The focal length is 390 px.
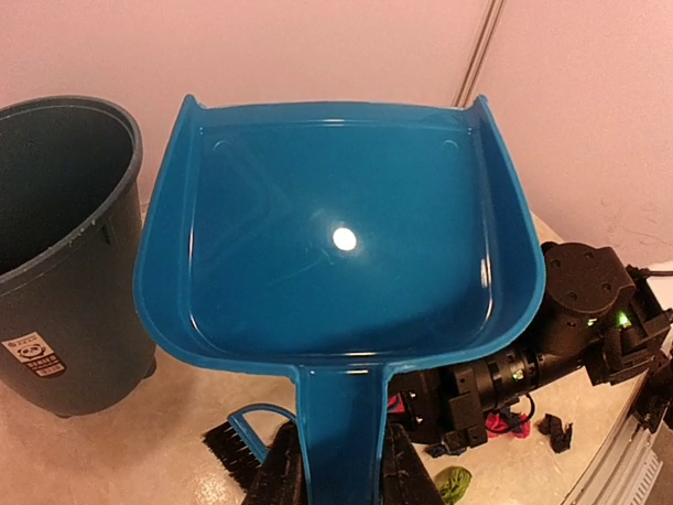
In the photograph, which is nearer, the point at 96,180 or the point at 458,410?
the point at 458,410

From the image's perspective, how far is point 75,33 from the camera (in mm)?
360

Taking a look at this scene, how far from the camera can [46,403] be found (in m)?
0.281

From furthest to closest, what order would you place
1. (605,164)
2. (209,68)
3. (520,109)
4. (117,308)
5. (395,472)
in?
1. (520,109)
2. (605,164)
3. (209,68)
4. (117,308)
5. (395,472)

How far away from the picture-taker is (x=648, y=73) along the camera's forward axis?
1.715 feet

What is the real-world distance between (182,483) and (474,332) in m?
0.370

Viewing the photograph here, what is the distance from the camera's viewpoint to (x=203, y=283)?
0.390 feet

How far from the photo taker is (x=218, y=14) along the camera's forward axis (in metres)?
0.465

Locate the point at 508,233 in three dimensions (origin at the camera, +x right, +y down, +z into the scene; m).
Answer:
(0.055, -0.006, 0.117)

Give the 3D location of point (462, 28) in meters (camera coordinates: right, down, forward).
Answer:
(0.286, -0.508, 0.753)

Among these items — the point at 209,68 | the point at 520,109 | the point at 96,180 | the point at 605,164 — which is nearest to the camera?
the point at 96,180

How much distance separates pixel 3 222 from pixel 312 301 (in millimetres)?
409

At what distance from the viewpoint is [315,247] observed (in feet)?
0.407

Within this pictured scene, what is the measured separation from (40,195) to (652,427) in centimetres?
92.0

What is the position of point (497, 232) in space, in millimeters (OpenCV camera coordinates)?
(54, -7, 123)

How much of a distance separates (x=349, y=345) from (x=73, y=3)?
1.687ft

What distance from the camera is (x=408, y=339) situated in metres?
0.115

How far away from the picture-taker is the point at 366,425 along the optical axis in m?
0.079

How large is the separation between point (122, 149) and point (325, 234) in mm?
261

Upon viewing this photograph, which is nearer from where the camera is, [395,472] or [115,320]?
[395,472]

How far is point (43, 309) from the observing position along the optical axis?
0.198 meters

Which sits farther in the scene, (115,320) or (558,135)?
(558,135)

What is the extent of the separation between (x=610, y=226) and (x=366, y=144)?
0.822 metres
